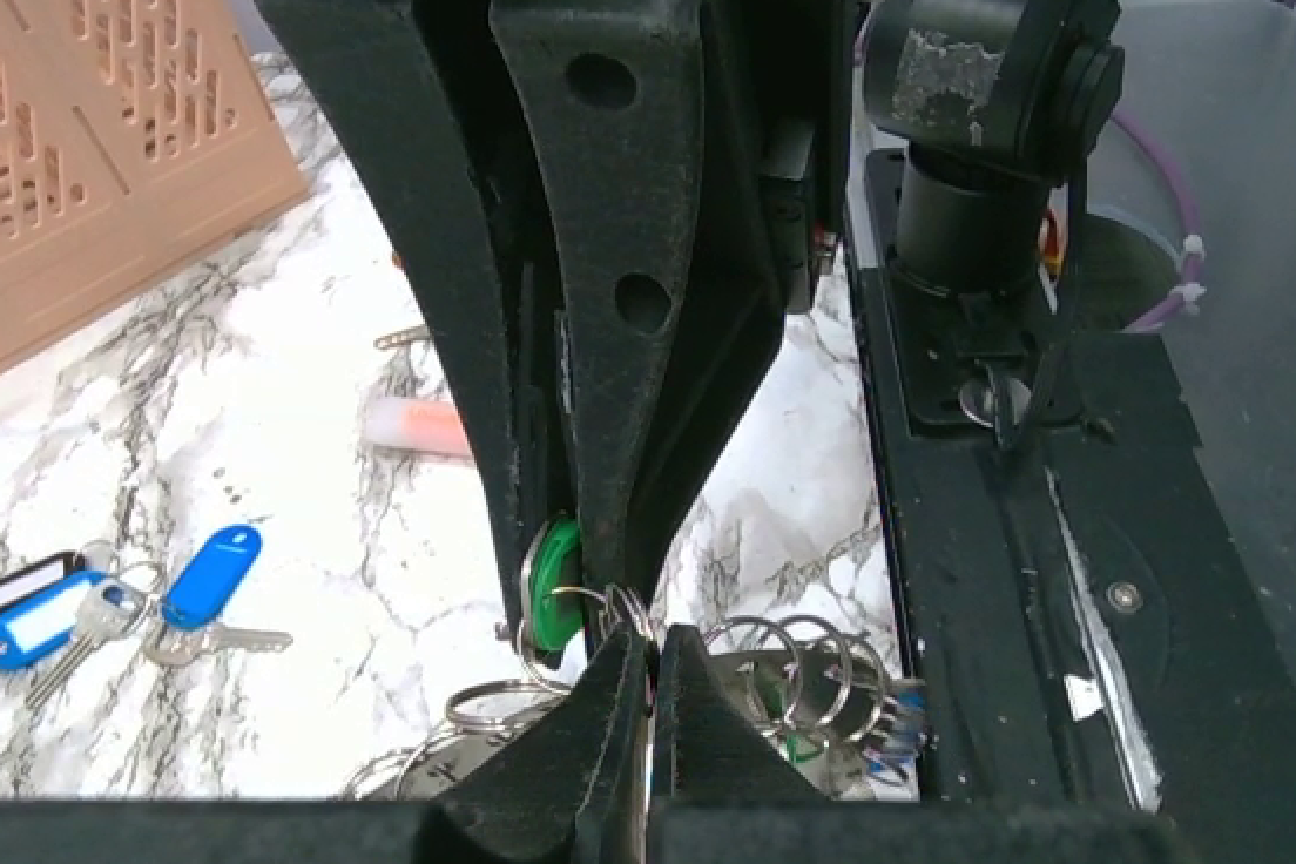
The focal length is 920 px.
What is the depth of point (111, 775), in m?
0.306
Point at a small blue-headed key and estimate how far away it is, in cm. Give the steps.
Position in the image: (214, 571)
Endpoints: (178, 627), (244, 527)
Span in pixels = √((244 − 178)² + (627 − 527)²) = 120 px
True span ≈ 4.6 cm
Depth = focal length × true span ÷ span in pixels = 920 × 4.6 ÷ 120 = 35.3 cm
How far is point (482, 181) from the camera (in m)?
0.119
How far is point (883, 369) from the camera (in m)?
0.401
